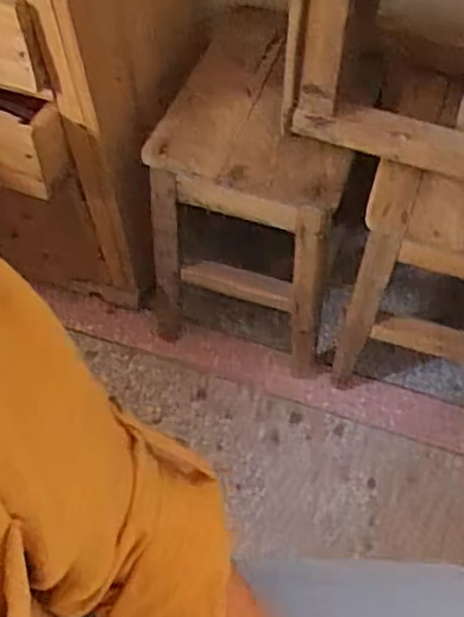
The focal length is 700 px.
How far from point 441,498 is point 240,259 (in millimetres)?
399

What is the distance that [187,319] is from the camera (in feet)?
3.301

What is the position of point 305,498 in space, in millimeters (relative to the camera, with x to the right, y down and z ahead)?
(90, 233, 870)

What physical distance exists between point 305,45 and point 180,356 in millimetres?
497

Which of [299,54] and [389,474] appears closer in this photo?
[299,54]

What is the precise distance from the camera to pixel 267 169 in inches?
28.40

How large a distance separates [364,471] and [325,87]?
483 mm

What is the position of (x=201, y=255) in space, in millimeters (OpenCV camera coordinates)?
(-35, -63, 822)

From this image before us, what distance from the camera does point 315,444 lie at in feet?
3.012

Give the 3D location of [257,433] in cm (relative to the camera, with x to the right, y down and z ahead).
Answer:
(3.5, 16.6, 94.3)

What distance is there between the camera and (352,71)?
90.7 centimetres

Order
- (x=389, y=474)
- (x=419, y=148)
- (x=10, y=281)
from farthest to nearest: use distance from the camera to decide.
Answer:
(x=389, y=474) → (x=419, y=148) → (x=10, y=281)

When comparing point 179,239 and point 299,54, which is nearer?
point 299,54

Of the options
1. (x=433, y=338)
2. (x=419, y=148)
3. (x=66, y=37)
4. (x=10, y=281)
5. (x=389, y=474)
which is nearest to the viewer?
(x=10, y=281)

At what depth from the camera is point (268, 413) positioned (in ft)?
3.110

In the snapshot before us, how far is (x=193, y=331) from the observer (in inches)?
39.51

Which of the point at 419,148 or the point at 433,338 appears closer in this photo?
the point at 419,148

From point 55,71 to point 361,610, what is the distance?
21.23 inches

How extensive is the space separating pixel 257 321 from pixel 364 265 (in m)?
0.277

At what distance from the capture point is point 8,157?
75.7cm

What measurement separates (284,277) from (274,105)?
0.649 feet

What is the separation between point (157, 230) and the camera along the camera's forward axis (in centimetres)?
81.2

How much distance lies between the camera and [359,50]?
0.883 meters
